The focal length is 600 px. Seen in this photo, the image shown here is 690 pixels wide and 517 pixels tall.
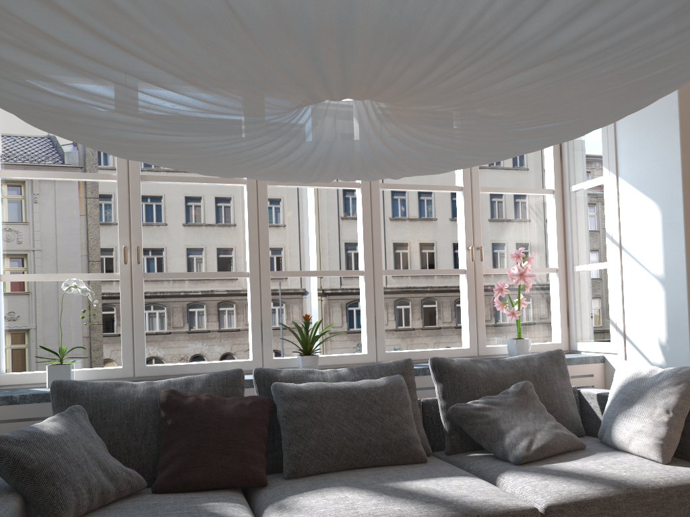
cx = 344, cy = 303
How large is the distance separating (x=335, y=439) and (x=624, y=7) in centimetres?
213

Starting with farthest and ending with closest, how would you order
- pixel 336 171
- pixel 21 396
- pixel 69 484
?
pixel 21 396 > pixel 69 484 > pixel 336 171

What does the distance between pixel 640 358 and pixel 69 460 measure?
2.99m

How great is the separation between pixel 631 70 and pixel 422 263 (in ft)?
173

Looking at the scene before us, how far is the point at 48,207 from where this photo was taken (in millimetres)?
55173

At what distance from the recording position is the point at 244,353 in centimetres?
5685

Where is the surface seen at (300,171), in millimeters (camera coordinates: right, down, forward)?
(-100, -300, 1353)

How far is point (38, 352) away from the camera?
54663mm

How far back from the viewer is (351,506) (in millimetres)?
2129

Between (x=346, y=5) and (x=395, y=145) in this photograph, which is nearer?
(x=346, y=5)

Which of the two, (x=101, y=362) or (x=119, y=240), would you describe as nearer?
(x=119, y=240)

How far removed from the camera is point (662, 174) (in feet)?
10.7

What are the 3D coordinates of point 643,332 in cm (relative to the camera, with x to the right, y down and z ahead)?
(170, 17, 340)

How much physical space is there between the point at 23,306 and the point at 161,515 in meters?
60.0

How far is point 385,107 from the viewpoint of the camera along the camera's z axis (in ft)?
3.68

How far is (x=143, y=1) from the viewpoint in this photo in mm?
662

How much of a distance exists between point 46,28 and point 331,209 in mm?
54476

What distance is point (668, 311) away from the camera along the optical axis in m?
3.23

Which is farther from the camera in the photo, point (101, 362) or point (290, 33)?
point (101, 362)

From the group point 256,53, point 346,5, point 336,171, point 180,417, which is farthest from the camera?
point 180,417

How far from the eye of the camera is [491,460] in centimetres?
271

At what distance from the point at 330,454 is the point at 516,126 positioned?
5.95 feet

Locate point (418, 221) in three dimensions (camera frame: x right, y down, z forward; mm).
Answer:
(6591, -7283, 53226)
